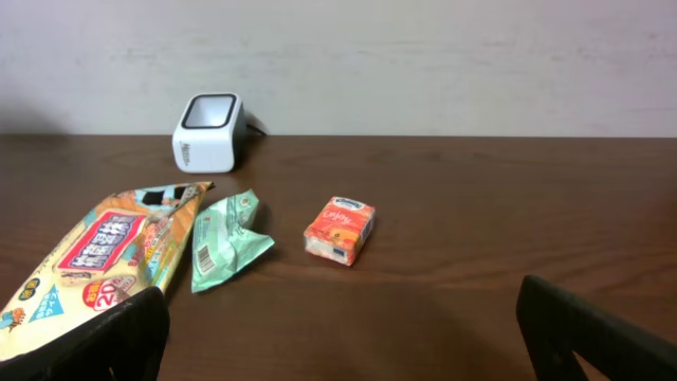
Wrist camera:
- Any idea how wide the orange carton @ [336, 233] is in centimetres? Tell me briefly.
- About 5.3 cm, judging by the image.
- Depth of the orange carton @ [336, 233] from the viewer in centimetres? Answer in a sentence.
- Its depth is about 33.0 cm.
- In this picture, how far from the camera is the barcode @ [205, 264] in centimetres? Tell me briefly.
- Roughly 30.9 cm.
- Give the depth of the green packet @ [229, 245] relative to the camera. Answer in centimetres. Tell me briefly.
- Roughly 31.1 cm from the viewpoint.
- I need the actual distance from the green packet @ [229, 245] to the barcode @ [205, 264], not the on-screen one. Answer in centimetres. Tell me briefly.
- 2.7 cm or so.
